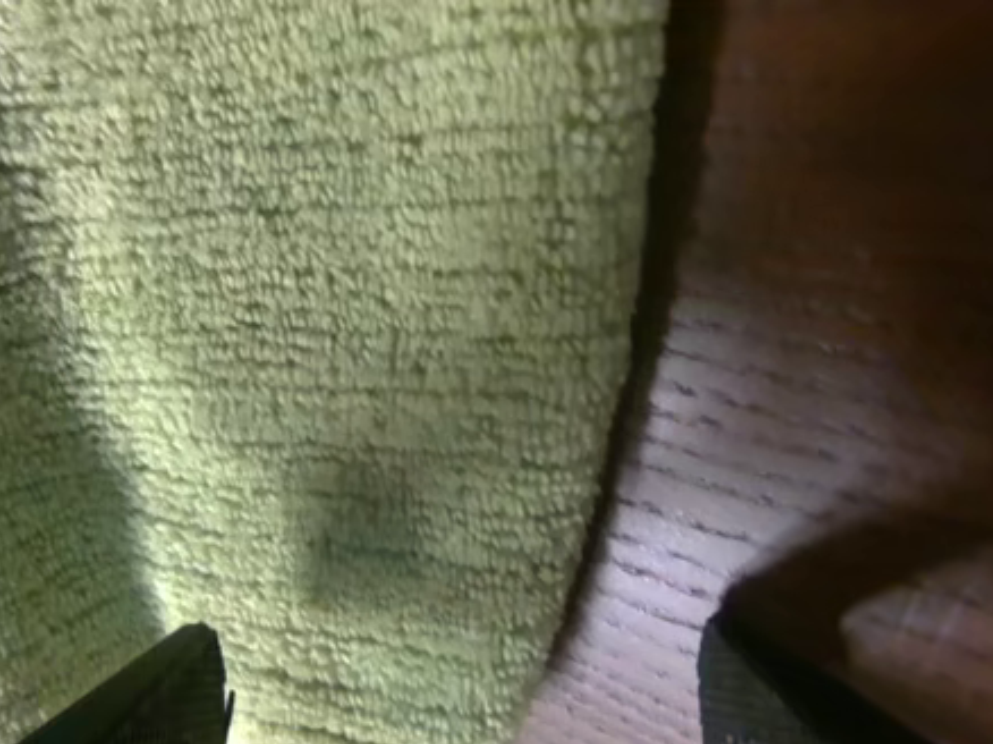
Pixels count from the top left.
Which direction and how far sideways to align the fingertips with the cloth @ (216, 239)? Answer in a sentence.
To be in line with the cloth @ (216, 239), the fingertips should slide 0.03 m to the left.
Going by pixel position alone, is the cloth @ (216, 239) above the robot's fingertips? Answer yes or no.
Yes.
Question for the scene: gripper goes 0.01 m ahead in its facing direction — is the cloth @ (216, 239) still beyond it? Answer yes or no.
yes
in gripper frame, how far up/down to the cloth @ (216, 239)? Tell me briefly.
Go 0.05 m up.
